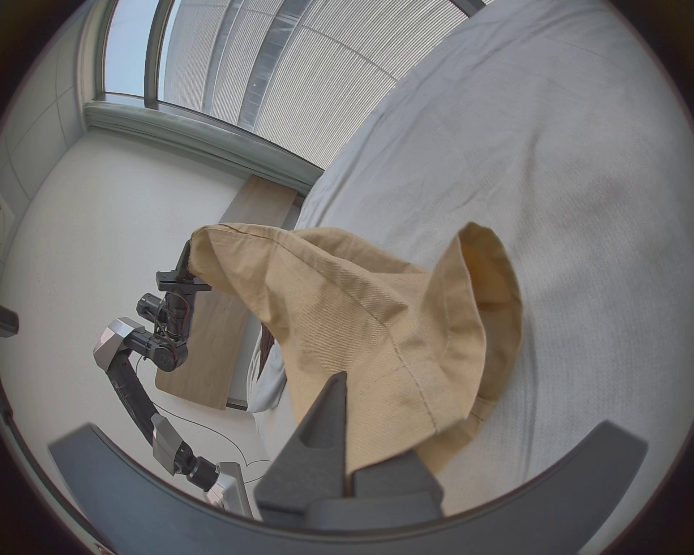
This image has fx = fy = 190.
the point at [412, 183] depth estimate: 24.5 centimetres
depth to the point at [428, 208]: 20.0 centimetres
the point at [512, 198] depth (from camera): 11.2 centimetres
the point at [177, 324] distance from viewpoint: 30.1 centimetres
Euclidean distance the point at [441, 167] to the point at [412, 183]: 5.1 centimetres
closest between the point at [203, 200] and the point at [376, 222]: the point at [376, 222]
viewer distance to the point at [441, 167]: 20.0 centimetres
distance from the point at [428, 208] to the point at [203, 200]: 146.8 centimetres
